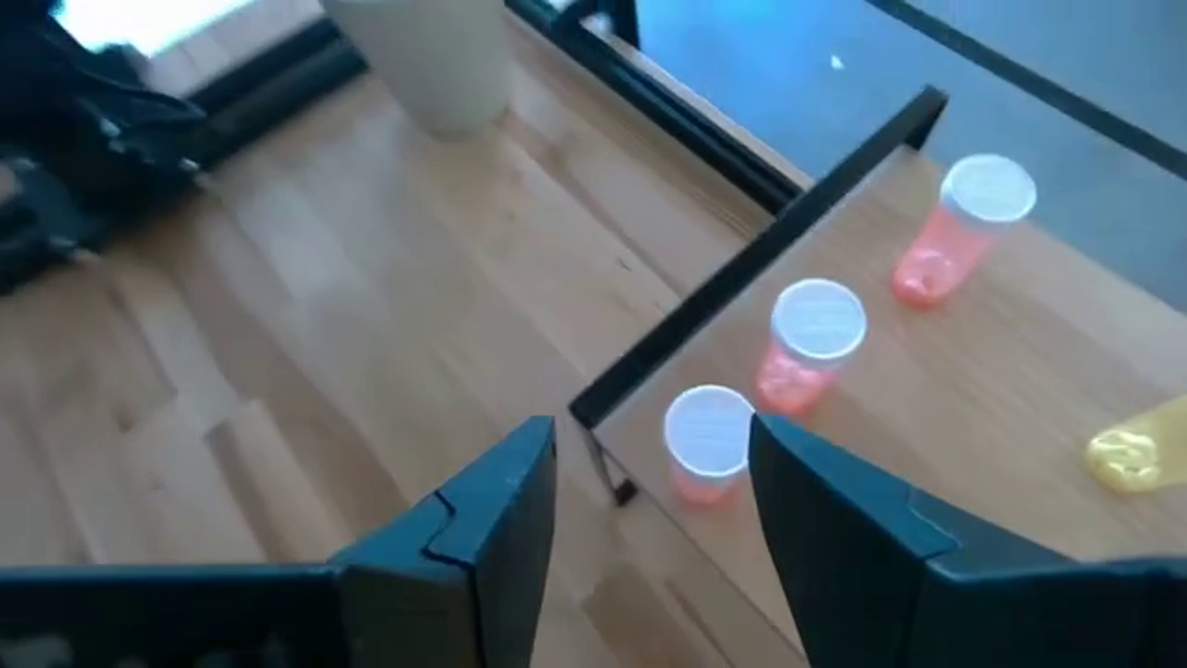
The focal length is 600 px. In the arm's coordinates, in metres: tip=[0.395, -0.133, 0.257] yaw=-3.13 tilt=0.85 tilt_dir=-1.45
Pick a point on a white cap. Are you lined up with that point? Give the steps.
White cap: at (711, 411)
Spot straight below the gripper: (679, 580)
Error right in the image ≈ 0.012 m
Error up in the image ≈ 0.025 m
Image right, in the arm's axes = (cos(yaw), sin(yaw)) = (cos(-3.13), sin(-3.13)) = (-1.000, -0.012)
Image up, in the arm's axes = (-sin(yaw), cos(yaw)) = (0.012, -1.000)
Move = error right × image right + error up × image up = 0.012 × (-1.000, -0.012) + 0.025 × (0.012, -1.000) = (-0.012, -0.025) m
New position = tip + move = (0.395, -0.133) + (-0.012, -0.025) = (0.383, -0.158) m
Distance to move = √((-0.012)² + (-0.025)²) = 0.028 m
Lined up (within 0.02 m)? 0.028 ≥ 0.02, so no
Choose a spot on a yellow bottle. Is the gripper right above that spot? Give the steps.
Yellow bottle: at (1135, 455)
Spot straight below the gripper: (679, 580)
Error right in the image ≈ 0.156 m
Error up in the image ≈ 0.023 m
Image right, in the arm's axes = (cos(yaw), sin(yaw)) = (cos(-3.13), sin(-3.13)) = (-1.000, -0.012)
Image up, in the arm's axes = (-sin(yaw), cos(yaw)) = (0.012, -1.000)
Move = error right × image right + error up × image up = 0.156 × (-1.000, -0.012) + 0.023 × (0.012, -1.000) = (-0.156, -0.025) m
New position = tip + move = (0.395, -0.133) + (-0.156, -0.025) = (0.239, -0.158) m
Distance to move = √((-0.156)² + (-0.025)²) = 0.158 m
Lined up (within 0.02 m)? 0.158 ≥ 0.02, so no
